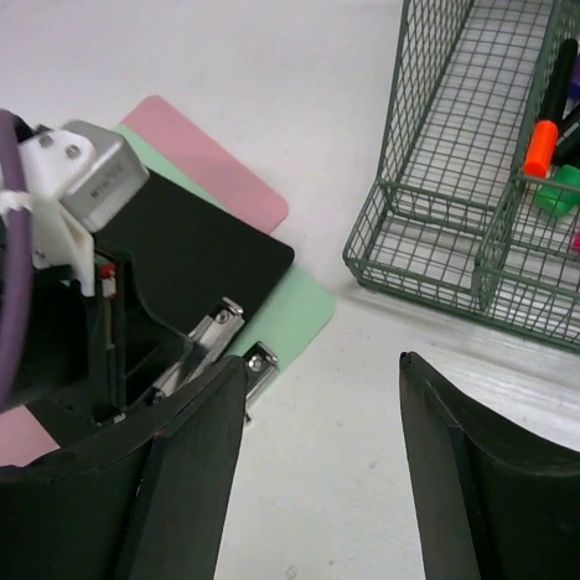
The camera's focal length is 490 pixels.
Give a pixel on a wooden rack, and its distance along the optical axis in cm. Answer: wooden rack not found
